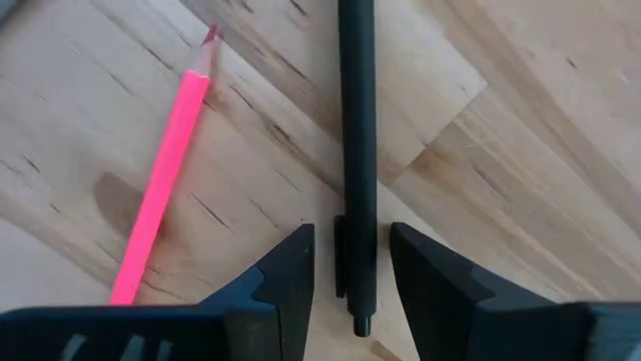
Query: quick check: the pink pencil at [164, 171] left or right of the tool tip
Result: Left!
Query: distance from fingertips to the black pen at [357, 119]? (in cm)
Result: Roughly 4.0 cm.
